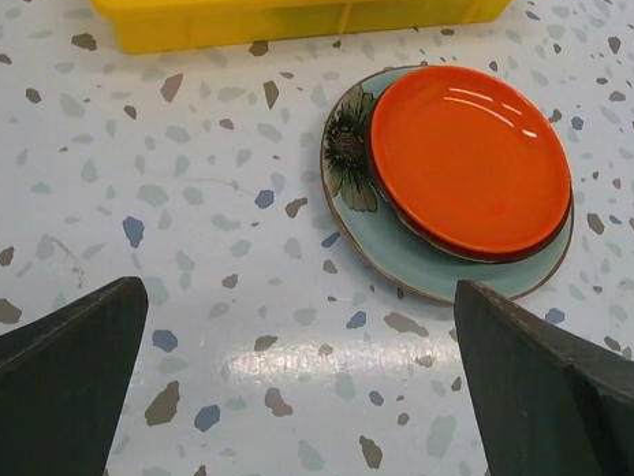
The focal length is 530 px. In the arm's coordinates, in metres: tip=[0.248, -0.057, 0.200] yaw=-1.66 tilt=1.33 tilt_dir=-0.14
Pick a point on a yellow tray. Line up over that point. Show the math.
Yellow tray: pixel (160, 14)
Where the gripper would land: (246, 390)
Offset right in the image ≈ -0.078 m
Offset up in the image ≈ 0.227 m
Image right, in the arm's axes = (cos(yaw), sin(yaw)) = (cos(-1.66), sin(-1.66)) = (-0.089, -0.996)
Image up, in the arm's axes = (-sin(yaw), cos(yaw)) = (0.996, -0.089)
Move = offset right * image right + offset up * image up = -0.078 * (-0.089, -0.996) + 0.227 * (0.996, -0.089) = (0.233, 0.057) m
Goal = tip + move = (0.248, -0.057) + (0.233, 0.057) = (0.481, 0.000) m
Distance to move = sqrt(0.233^2 + 0.057^2) = 0.240 m
Lined up before the move (within 0.02 m)? 0.240 >= 0.02, so no
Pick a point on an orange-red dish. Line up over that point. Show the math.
Orange-red dish: pixel (470, 157)
Where the gripper would land: (246, 390)
Offset right in the image ≈ 0.149 m
Offset up in the image ≈ 0.162 m
Image right, in the arm's axes = (cos(yaw), sin(yaw)) = (cos(-1.66), sin(-1.66)) = (-0.089, -0.996)
Image up, in the arm's axes = (-sin(yaw), cos(yaw)) = (0.996, -0.089)
Move = offset right * image right + offset up * image up = 0.149 * (-0.089, -0.996) + 0.162 * (0.996, -0.089) = (0.148, -0.163) m
Goal = tip + move = (0.248, -0.057) + (0.148, -0.163) = (0.396, -0.220) m
Distance to move = sqrt(0.148^2 + (-0.163)^2) = 0.220 m
Lined up before the move (within 0.02 m)? 0.220 >= 0.02, so no
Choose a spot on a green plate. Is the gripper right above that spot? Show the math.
Green plate: pixel (396, 252)
Where the gripper would land: (246, 390)
Offset right in the image ≈ 0.092 m
Offset up in the image ≈ 0.089 m
Image right, in the arm's axes = (cos(yaw), sin(yaw)) = (cos(-1.66), sin(-1.66)) = (-0.089, -0.996)
Image up, in the arm's axes = (-sin(yaw), cos(yaw)) = (0.996, -0.089)
Move = offset right * image right + offset up * image up = 0.092 * (-0.089, -0.996) + 0.089 * (0.996, -0.089) = (0.080, -0.100) m
Goal = tip + move = (0.248, -0.057) + (0.080, -0.100) = (0.328, -0.157) m
Distance to move = sqrt(0.080^2 + (-0.100)^2) = 0.128 m
Lined up (within 0.02 m)? 0.128 >= 0.02, so no
